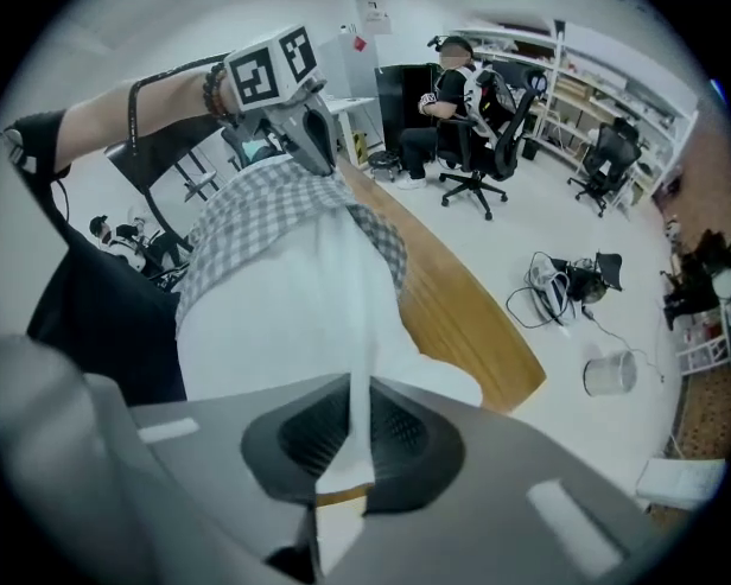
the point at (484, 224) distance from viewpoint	48 inches
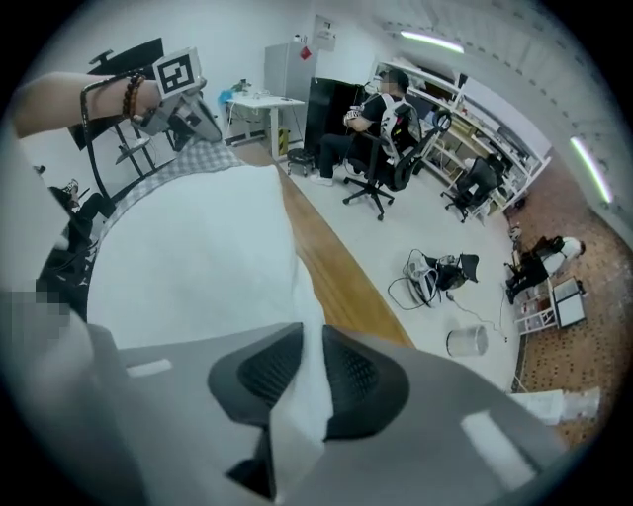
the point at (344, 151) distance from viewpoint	49 inches
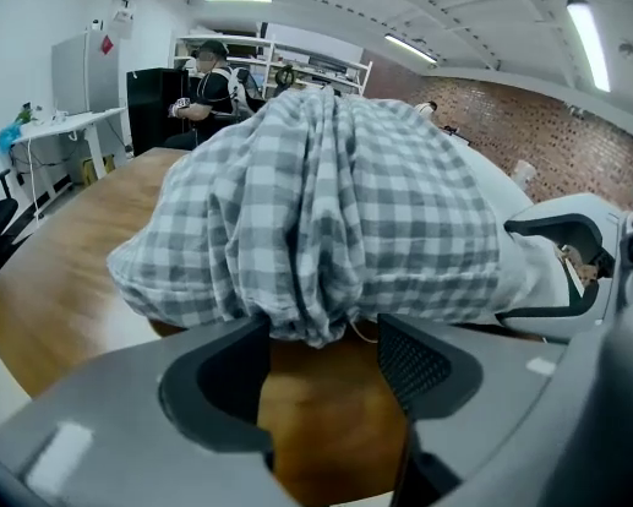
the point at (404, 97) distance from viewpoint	139 inches
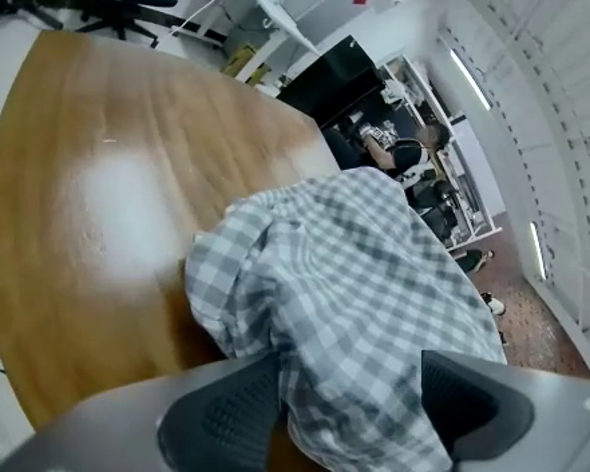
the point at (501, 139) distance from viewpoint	93 inches
